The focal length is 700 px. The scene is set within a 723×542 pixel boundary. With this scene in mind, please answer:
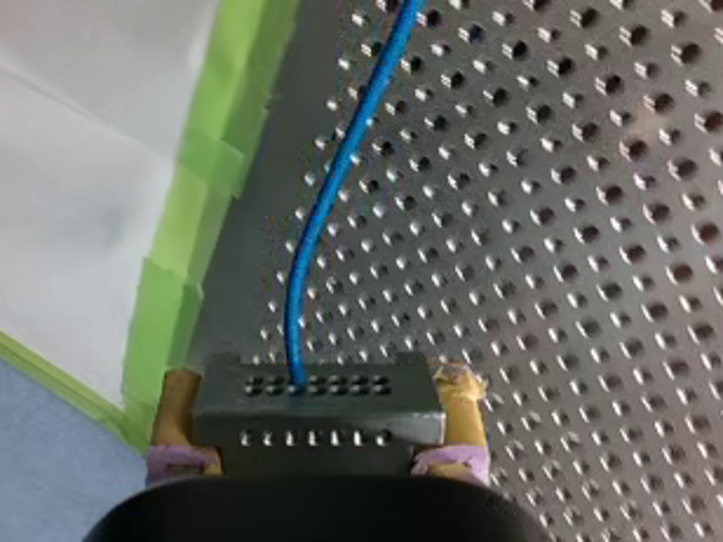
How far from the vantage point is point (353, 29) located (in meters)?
0.321

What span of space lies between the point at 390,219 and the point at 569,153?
87 millimetres

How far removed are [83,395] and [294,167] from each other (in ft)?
0.842

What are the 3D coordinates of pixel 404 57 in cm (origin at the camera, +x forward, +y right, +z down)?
(31.6, 1.9, -9.4)

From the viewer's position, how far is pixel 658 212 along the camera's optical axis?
30.0cm

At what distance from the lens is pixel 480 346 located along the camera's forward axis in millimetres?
352

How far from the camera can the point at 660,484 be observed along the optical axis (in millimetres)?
343

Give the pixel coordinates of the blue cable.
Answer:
(327, 202)

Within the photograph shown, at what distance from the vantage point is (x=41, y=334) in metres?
0.486

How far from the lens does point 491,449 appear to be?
1.213ft

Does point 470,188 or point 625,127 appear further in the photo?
point 470,188

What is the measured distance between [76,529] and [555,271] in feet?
1.407

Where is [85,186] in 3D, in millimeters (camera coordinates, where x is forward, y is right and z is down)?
(420, -167, -51)

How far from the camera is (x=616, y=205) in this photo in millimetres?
303

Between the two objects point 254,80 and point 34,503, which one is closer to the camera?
point 254,80

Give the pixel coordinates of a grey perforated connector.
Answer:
[315, 402]

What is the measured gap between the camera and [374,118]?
330 millimetres

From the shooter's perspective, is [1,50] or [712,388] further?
[1,50]

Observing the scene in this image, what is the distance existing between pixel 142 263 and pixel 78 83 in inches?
4.30
